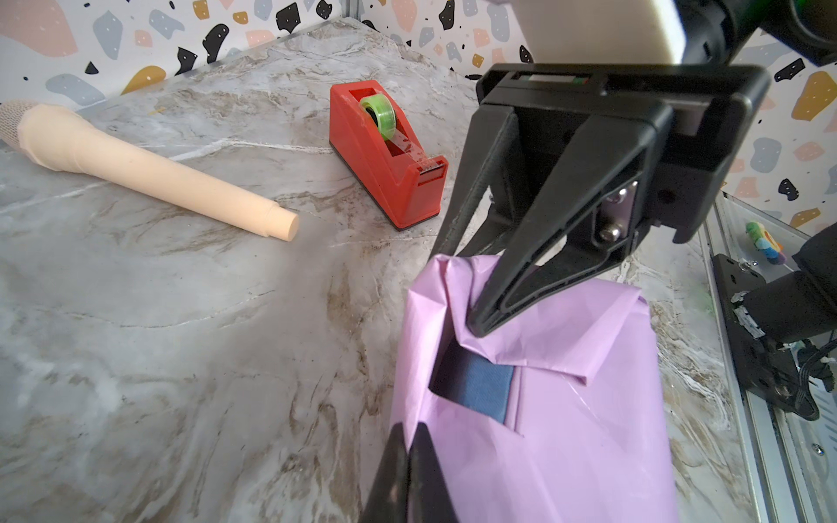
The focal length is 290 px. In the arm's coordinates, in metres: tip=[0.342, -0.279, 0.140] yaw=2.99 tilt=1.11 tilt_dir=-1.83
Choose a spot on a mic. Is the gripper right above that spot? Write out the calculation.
Mic: pixel (158, 167)
Spot straight below the gripper: (370, 479)
Gap right in the image: about -0.197 m
Gap up in the image: about 0.202 m
Image right, in the arm's axes = (cos(yaw), sin(yaw)) = (cos(2.99), sin(2.99)) = (-0.989, 0.151)
Image up, in the arm's axes = (-sin(yaw), cos(yaw)) = (-0.151, -0.989)
Move = gap right * image right + gap up * image up = -0.197 * (-0.989, 0.151) + 0.202 * (-0.151, -0.989) = (0.164, -0.230) m
Goal = tip + move = (0.342, -0.279) + (0.164, -0.230) = (0.506, -0.509) m
Length of the move = sqrt(0.164^2 + (-0.230)^2) = 0.282 m
Lined up (within 0.02 m)? 0.282 >= 0.02, so no
